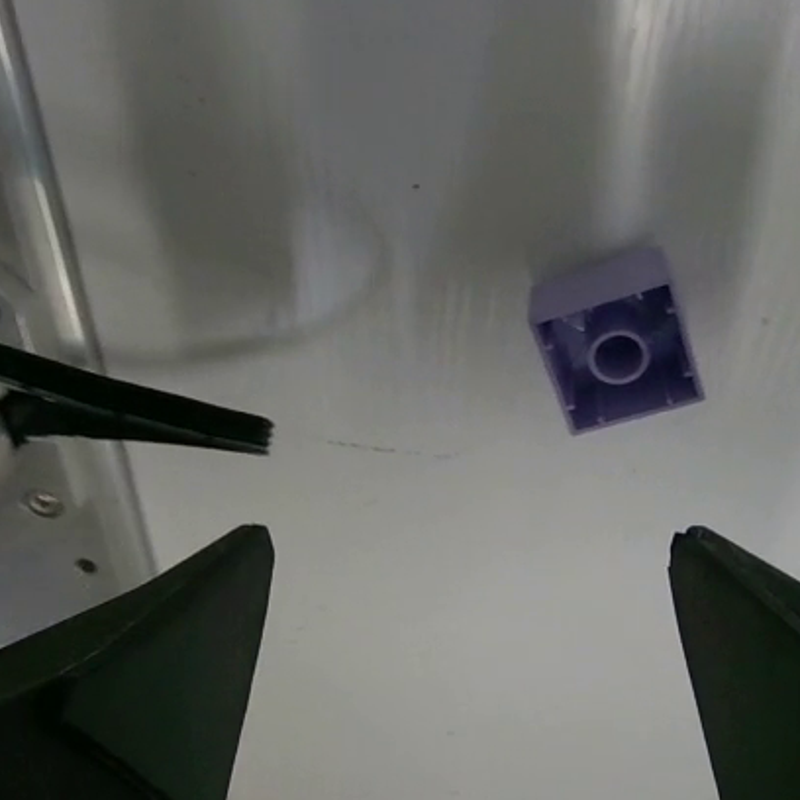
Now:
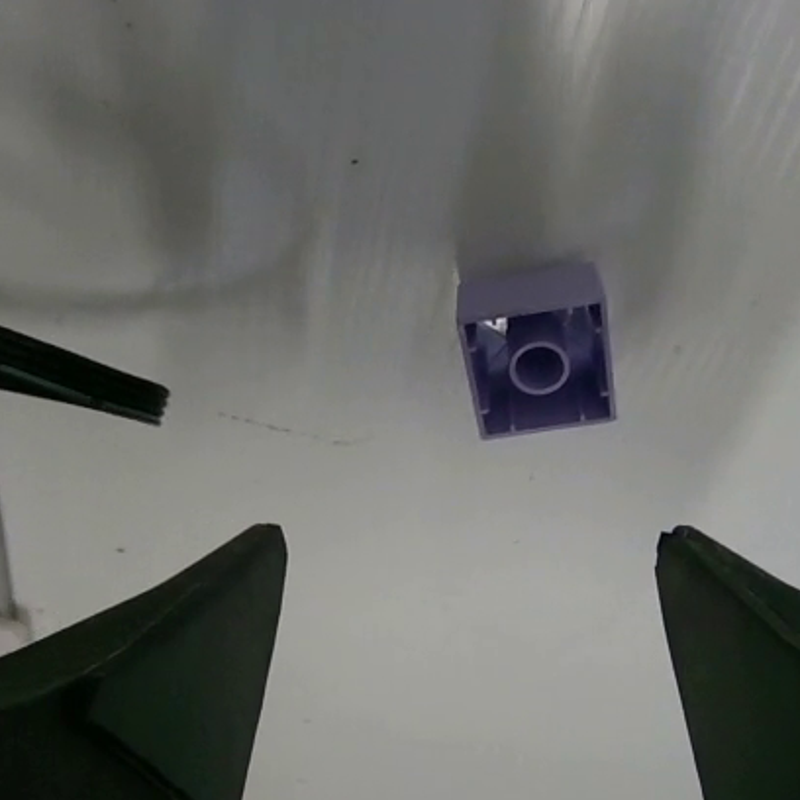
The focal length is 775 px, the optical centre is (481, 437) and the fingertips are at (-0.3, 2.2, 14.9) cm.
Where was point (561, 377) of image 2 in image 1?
[642, 363]
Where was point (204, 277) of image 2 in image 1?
[299, 316]
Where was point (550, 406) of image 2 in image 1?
[635, 394]
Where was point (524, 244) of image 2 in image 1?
[591, 238]
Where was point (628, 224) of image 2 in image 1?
[691, 203]
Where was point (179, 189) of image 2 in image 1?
[265, 239]
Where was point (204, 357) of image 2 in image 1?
[309, 391]
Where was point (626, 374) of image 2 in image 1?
[715, 353]
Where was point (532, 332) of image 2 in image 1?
[606, 322]
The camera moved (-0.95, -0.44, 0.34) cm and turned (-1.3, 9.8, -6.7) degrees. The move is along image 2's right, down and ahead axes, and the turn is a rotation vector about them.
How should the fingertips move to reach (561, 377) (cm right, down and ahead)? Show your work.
Match in image 1: (642, 363)
Lens distortion: small
Corrected for the turn = (642, 363) rotated by (1.3, -9.8, 6.7) degrees = (516, 358)
Shift in x = 516 - 561 = -45 px
Pixels from centre = 516 - 481 = 35 px
Depth = (focal length · move right - pixels from centre · move ahead) / shift = (775 · (-0.95) - 35 · 0.34) / (-45) = (-736.25 - 11.9) / (-45) = -748.15 / (-45) = 16.6 cm
Right of the camera = (x - centre x) · depth / focal length = (561 - 481) · 16.6 / 775 = 1.7 cm
Down from the camera = (y - centre y) · depth / focal length = (377 - 437) · 16.6 / 775 = -1.3 cm
Offset = (right, down, depth) - fingertips = (1.7, -1.3, 16.6) - (-0.3, 2.2, 14.9) = (2.0, -3.5, 1.7) cm
Between the fingers? no
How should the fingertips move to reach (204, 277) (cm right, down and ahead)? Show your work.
Match in image 1: (299, 316)
Lens distortion: small
Corrected for the turn = (299, 316) rotated by (1.3, -9.8, 6.7) degrees = (169, 261)
Shift in x = 169 - 204 = -35 px
Pixels from centre = 169 - 481 = -312 px
Depth = (focal length · move right - pixels from centre · move ahead) / shift = (775 · (-0.95) - (-312) · 0.34) / (-35) = (-736.25 - (-106.08)) / (-35) = -630.17 / (-35) = 18.0 cm
Right of the camera = (x - centre x) · depth / focal length = (204 - 481) · 18.0 / 775 = -6.4 cm
Down from the camera = (y - centre y) · depth / focal length = (277 - 437) · 18.0 / 775 = -3.7 cm
Offset = (right, down, depth) - fingertips = (-6.4, -3.7, 18.0) - (-0.3, 2.2, 14.9) = (-6.1, -5.9, 3.1) cm
Between the fingers? no
